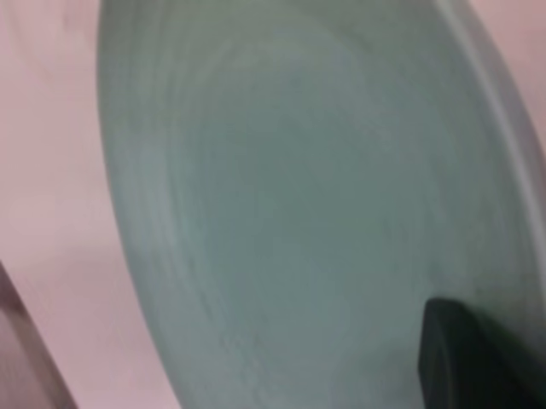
From the camera, how far is the spot at pixel (51, 308)? [inches] No need to be exact.
14
is the spot at pixel (14, 47) behind the spot at pixel (119, 247) depth-wise
Yes or no?
Yes
Which one is more in the foreground, the spot at pixel (60, 377) or the spot at pixel (38, 94)?
spot at pixel (60, 377)
Find the depth of the spot at pixel (72, 204). [inches] No need to be exact.
15
